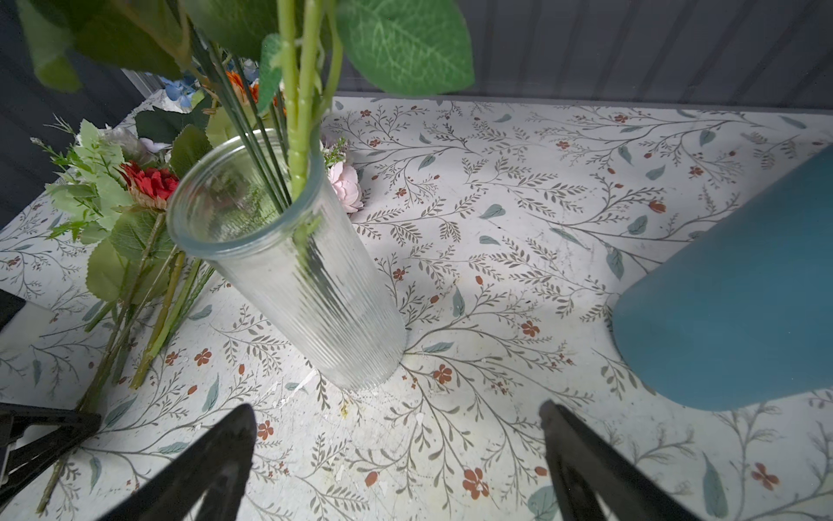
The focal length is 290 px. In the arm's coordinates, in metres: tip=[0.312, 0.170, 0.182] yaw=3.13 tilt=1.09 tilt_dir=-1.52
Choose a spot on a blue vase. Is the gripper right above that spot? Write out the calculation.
Blue vase: at (721, 324)
Going straight down, the gripper lands at: (430, 456)
Gap right in the picture ≈ 0.168 m
Gap up in the picture ≈ 0.052 m
Picture right, in the arm's axes = (cos(yaw), sin(yaw)) = (cos(3.13), sin(3.13)) = (-1.000, 0.012)
Picture up, in the arm's axes = (-sin(yaw), cos(yaw)) = (-0.012, -1.000)
Move = gap right × picture right + gap up × picture up = 0.168 × (-1.000, 0.012) + 0.052 × (-0.012, -1.000) = (-0.169, -0.050) m
New position = tip + move = (0.312, 0.170) + (-0.169, -0.050) = (0.143, 0.120) m
Distance to move = √((-0.169)² + (-0.050)²) = 0.176 m
Lined up (within 0.02 m)? 0.176 ≥ 0.02, so no
